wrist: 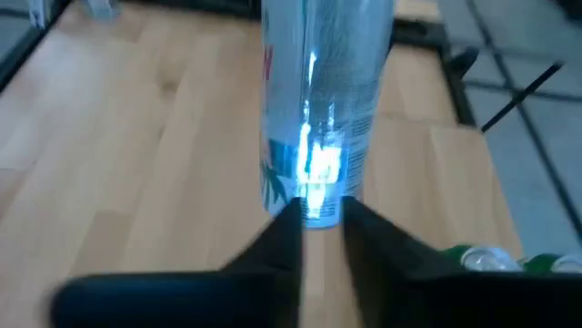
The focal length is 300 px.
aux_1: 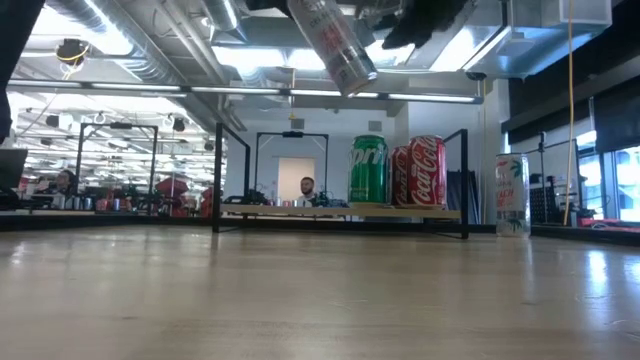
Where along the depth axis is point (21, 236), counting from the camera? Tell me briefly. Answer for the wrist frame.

Somewhere near 33.1 centimeters.

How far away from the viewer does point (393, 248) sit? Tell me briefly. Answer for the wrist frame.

It's about 6.8 centimeters away.

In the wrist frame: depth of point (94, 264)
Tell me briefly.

I'd estimate 32.6 centimeters.

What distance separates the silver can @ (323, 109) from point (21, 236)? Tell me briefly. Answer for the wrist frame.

40.0 centimeters or so.

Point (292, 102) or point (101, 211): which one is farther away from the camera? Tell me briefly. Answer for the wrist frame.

Farther: point (101, 211)

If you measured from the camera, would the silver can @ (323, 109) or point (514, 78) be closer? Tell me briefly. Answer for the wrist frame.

The closer one is the silver can @ (323, 109).

